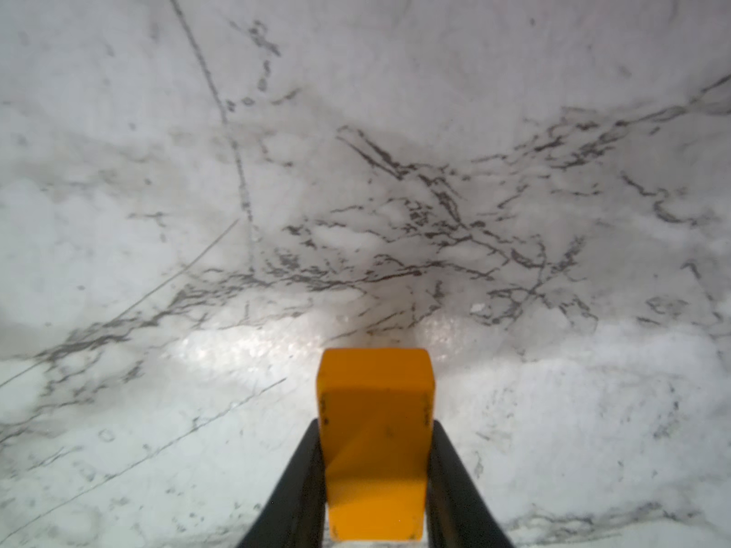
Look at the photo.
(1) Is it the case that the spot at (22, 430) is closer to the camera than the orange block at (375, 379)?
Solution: no
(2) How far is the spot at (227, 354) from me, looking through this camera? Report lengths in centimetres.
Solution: I'd estimate 10.9 cm.
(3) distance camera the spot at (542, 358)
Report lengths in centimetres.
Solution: Roughly 10.6 cm from the viewpoint.
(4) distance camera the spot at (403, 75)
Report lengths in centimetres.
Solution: Roughly 7.6 cm.
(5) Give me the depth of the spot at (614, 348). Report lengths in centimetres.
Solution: The camera is 10.4 cm from the spot at (614, 348).
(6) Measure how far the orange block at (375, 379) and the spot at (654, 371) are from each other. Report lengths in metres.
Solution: Looks like 0.107 m.
